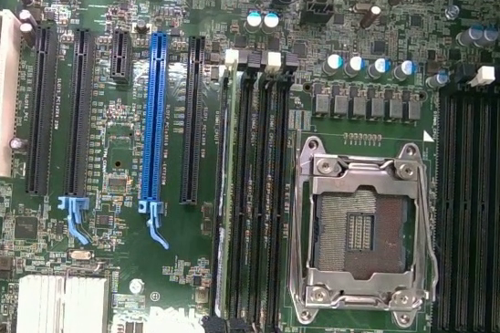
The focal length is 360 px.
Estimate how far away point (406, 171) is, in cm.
19.9
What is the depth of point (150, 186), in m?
0.193
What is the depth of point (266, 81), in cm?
19.6
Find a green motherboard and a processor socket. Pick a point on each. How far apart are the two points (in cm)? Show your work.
Green motherboard: at (162, 287), depth ≈ 19.7 cm
Processor socket: at (360, 255), depth ≈ 19.9 cm
Difference in the image plane ≈ 11.1 cm
Depth difference = 19.9 − 19.7 = 0.2 cm
Straight-line distance = √(difference in the image plane² + depth difference²) = √(11.1² + 0.2²) = 11.1 cm
